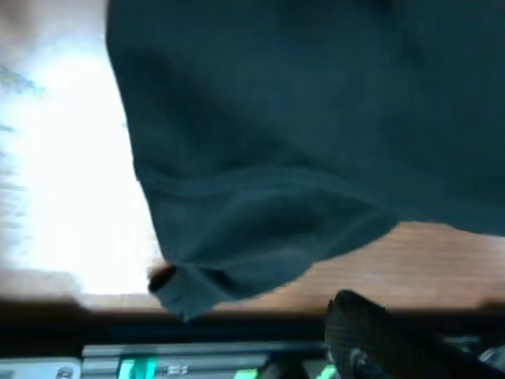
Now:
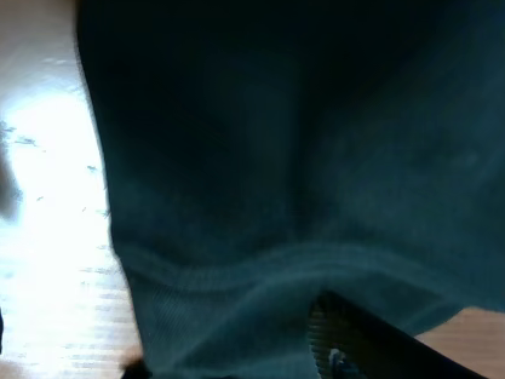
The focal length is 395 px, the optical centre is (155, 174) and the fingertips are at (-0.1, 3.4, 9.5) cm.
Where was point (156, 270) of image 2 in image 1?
[164, 185]
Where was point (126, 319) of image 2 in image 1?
[151, 237]
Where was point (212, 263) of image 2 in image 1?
[197, 175]
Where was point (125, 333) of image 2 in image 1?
[150, 249]
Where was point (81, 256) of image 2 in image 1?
[121, 191]
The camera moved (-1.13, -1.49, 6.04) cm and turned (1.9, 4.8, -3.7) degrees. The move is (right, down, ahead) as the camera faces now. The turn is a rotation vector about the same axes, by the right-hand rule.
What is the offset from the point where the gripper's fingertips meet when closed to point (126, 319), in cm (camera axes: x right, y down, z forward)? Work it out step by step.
Match in image 1: (151, 237)
Lens distortion: small
With the camera's turn undone = (151, 237) rotated by (-1.9, -4.8, 3.7) degrees = (113, 249)
Parallax in y = 249 - 319 = -70 px
Pixels from centre = 249 - 174 = 75 px
Depth = (focal length · move down - pixels from centre · move ahead) / parallax = (395 · (-1.49) - 75 · 6.04) / (-70) = (-588.55 - 453) / (-70) = -1041.55 / (-70) = 14.9 cm
Right of the camera = (x - centre x) · depth / focal length = (126 - 155) · 14.9 / 395 = -1.1 cm
Down from the camera = (y - centre y) · depth / focal length = (319 - 174) · 14.9 / 395 = 5.5 cm
Offset = (right, down, depth) - fingertips = (-1.1, 5.5, 14.9) - (-0.1, 3.4, 9.5) = (-1.0, 2.1, 5.4) cm
Would closing now pinch that exact spot? no
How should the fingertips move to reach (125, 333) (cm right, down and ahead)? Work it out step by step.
Match in image 1: (150, 249)
Lens distortion: small
With the camera's turn undone = (150, 249) rotated by (-1.9, -4.8, 3.7) degrees = (111, 262)
Parallax in y = 262 - 333 = -71 px
Pixels from centre = 262 - 174 = 88 px
Depth = (focal length · move down - pixels from centre · move ahead) / parallax = (395 · (-1.49) - 88 · 6.04) / (-71) = (-588.55 - 531.52) / (-71) = -1120.07 / (-71) = 15.8 cm
Right of the camera = (x - centre x) · depth / focal length = (125 - 155) · 15.8 / 395 = -1.2 cm
Down from the camera = (y - centre y) · depth / focal length = (333 - 174) · 15.8 / 395 = 6.4 cm
Offset = (right, down, depth) - fingertips = (-1.2, 6.4, 15.8) - (-0.1, 3.4, 9.5) = (-1.1, 3.0, 6.3) cm
Would closing now pinch that exact spot? no
